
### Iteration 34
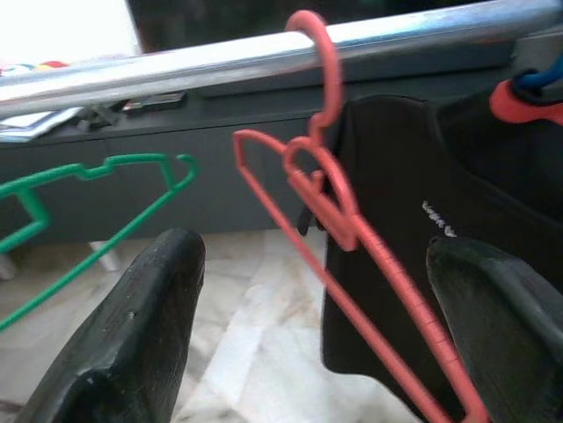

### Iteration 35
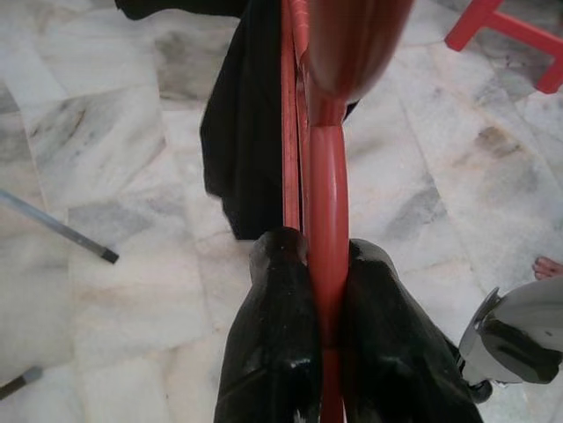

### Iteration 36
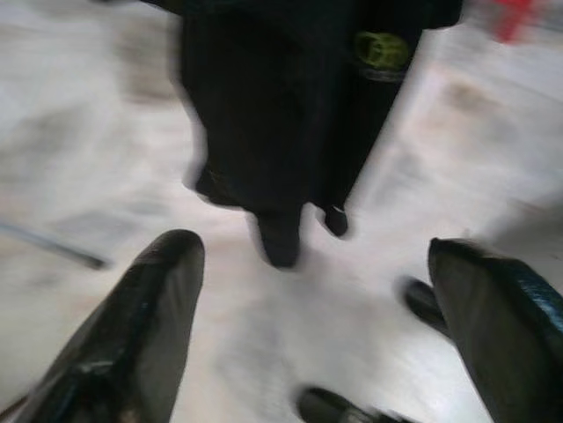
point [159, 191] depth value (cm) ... 82
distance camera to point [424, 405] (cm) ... 65
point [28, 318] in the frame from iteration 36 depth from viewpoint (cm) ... 76
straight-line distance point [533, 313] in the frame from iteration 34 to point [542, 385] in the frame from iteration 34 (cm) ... 1
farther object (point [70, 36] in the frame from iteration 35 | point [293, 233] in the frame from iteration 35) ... point [70, 36] in the frame from iteration 35
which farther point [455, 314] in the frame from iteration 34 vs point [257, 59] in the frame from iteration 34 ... point [257, 59] in the frame from iteration 34
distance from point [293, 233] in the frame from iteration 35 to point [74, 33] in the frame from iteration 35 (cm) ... 118
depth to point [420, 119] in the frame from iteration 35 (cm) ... 94
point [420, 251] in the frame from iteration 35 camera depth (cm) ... 81
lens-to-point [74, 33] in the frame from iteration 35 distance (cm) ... 98
